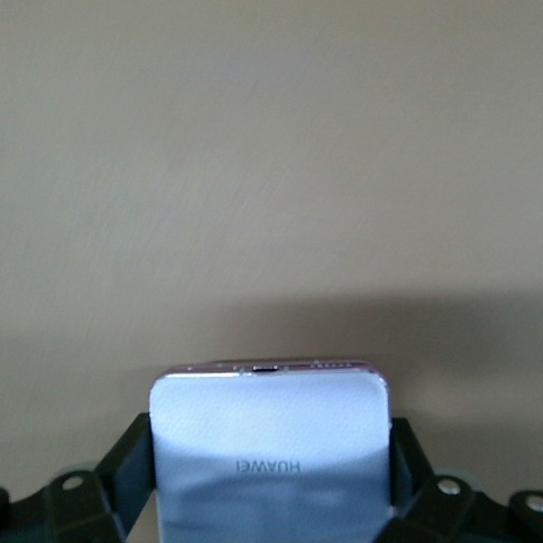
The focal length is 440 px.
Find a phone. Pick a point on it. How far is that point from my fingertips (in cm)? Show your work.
Where the fingertips would meet: at (278, 432), depth ≈ 16.4 cm
Phone: at (273, 447), depth ≈ 13.5 cm
Forward = object depth − fingertip depth = 13.5 − 16.4 = -2.9 cm
Right of the fingertips ≈ 0.0 cm
Down from the fingertips ≈ -0.6 cm
Total distance = √(forward² + right² + down²) = √((-2.9)² + 0.0² + (-0.6)²) = 3.0 cm
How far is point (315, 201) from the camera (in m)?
0.17
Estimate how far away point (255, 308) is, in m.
0.17
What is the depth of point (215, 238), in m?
0.17
